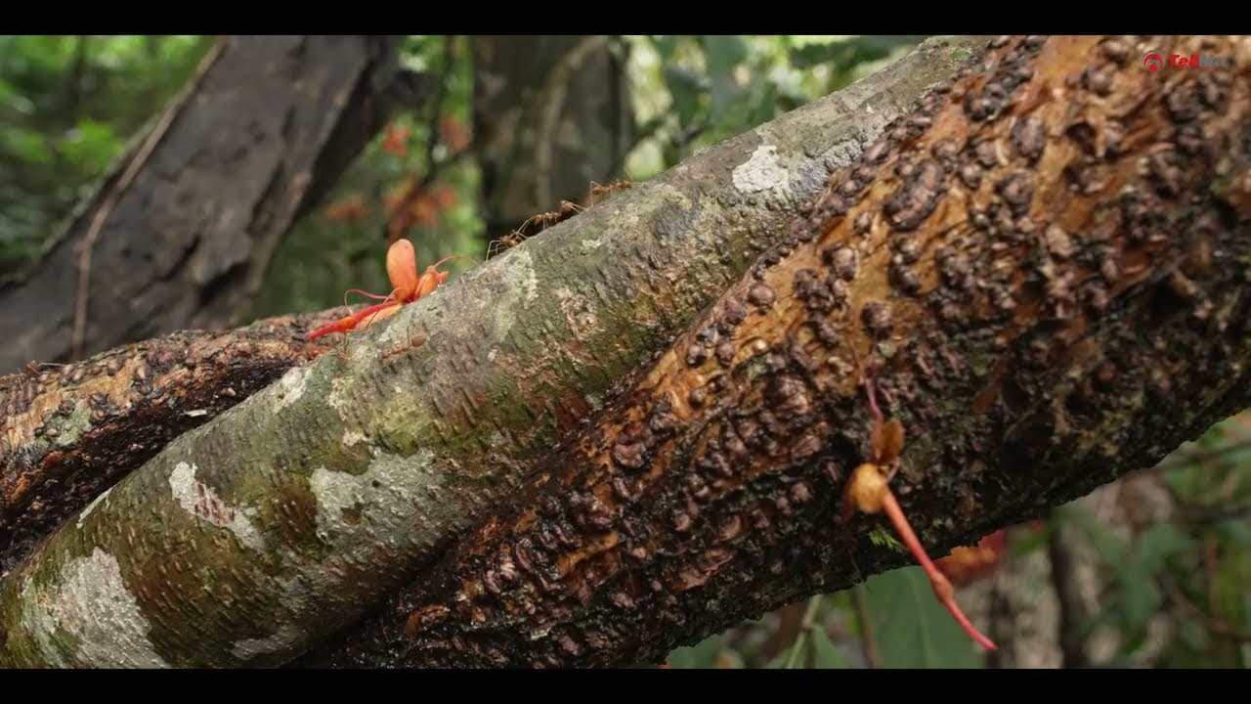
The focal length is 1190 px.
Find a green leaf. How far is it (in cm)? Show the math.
Position in the image: (916, 624)
Endpoints: (870, 578), (981, 667)
Apparent size = sqrt((981 - 870)^2 + (667 - 578)^2) = 142 px
Real size ≈ 4.6 cm
Depth = focal length * real size / apparent size = 1190 * 4.6 / 142 = 38.5 cm
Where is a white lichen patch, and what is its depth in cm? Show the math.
Position in the image: (88, 618)
Endpoints: (22, 583), (168, 663)
Apparent size = sqrt((168 - 22)^2 + (663 - 583)^2) = 166 px
Real size ≈ 3.2 cm
Depth = focal length * real size / apparent size = 1190 * 3.2 / 166 = 22.9 cm
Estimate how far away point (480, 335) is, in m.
0.207
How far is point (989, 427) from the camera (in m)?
0.172
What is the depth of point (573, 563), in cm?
19.6
